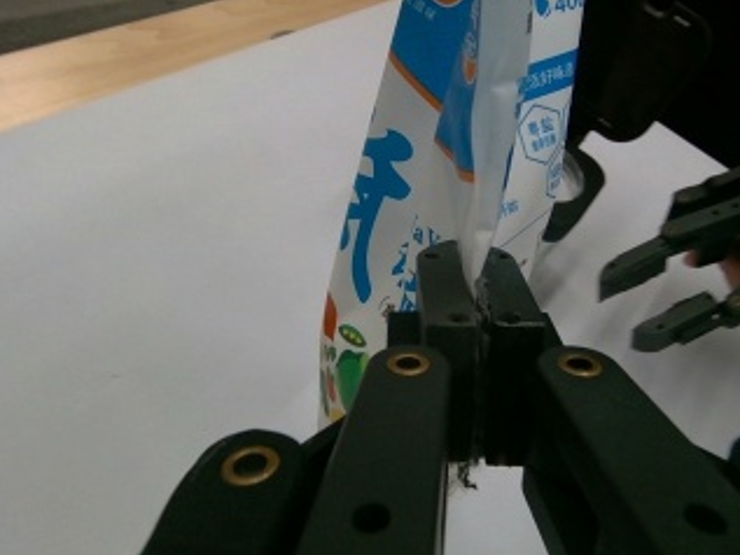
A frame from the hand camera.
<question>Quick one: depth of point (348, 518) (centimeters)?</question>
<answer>Roughly 5.0 cm.</answer>
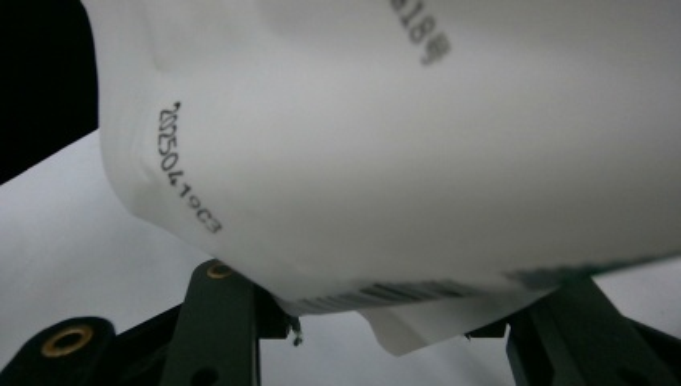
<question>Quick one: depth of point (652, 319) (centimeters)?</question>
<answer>Roughly 11.6 cm.</answer>
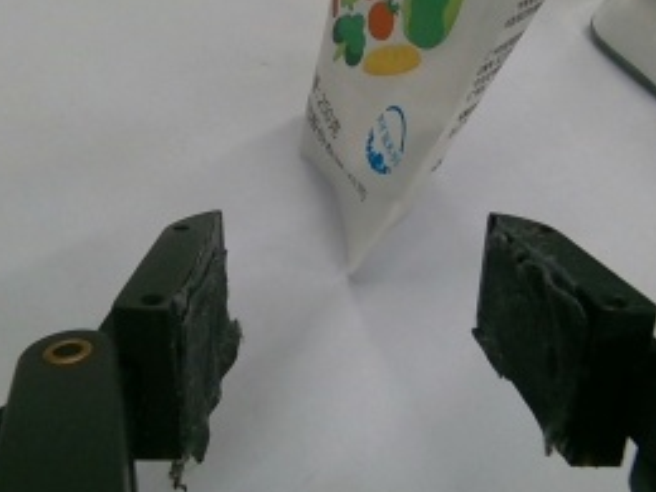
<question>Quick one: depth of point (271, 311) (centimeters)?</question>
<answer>Roughly 15.9 cm.</answer>
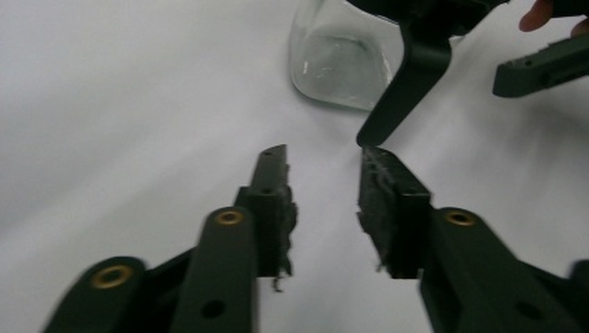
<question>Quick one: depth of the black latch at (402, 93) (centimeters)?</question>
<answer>Roughly 13.2 cm.</answer>
